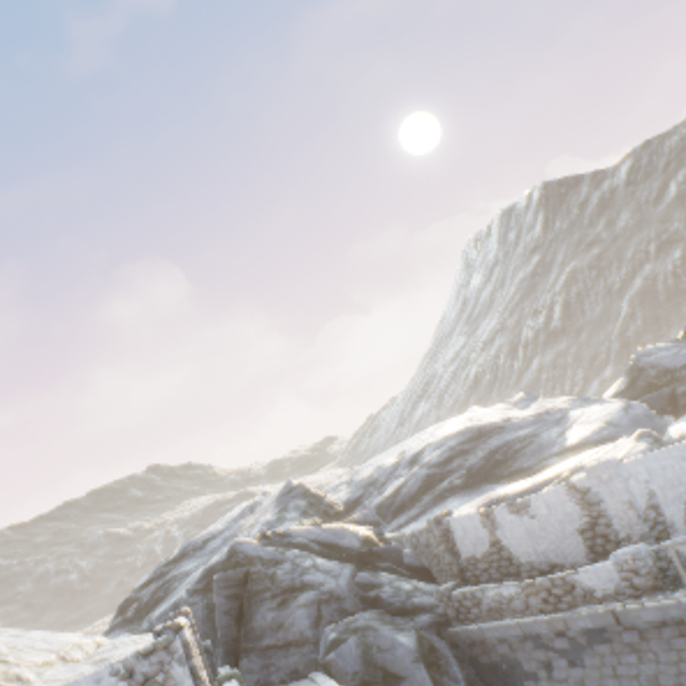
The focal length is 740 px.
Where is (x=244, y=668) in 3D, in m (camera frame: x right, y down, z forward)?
(-3.43, 10.98, 23.94)

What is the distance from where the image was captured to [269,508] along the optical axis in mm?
32656

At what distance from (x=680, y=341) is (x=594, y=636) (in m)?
26.4

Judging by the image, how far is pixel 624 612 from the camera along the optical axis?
60.6 feet

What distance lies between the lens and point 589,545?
67.0 feet

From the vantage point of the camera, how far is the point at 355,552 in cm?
2566

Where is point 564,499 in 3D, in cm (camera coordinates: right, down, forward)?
(552, 428, 2077)

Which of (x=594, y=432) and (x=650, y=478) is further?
(x=594, y=432)

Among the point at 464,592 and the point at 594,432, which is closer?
the point at 464,592

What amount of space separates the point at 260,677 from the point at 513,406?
21873mm

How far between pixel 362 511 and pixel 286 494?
3571 millimetres

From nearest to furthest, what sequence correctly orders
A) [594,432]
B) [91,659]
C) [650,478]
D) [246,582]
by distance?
1. [650,478]
2. [91,659]
3. [246,582]
4. [594,432]

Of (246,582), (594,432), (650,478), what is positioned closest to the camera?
(650,478)

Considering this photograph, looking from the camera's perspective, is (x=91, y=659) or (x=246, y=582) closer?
(x=91, y=659)

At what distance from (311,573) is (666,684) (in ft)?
34.1

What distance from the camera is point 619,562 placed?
1862 centimetres

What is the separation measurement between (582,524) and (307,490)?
53.2 feet

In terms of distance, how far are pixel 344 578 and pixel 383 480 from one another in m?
13.1

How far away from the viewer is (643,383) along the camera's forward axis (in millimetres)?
42028

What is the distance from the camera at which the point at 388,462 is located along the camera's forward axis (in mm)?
38716

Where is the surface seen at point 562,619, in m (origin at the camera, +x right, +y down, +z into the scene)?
(5.25, 7.13, 19.73)

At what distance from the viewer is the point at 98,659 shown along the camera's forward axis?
21.9 meters

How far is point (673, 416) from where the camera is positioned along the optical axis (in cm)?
4022
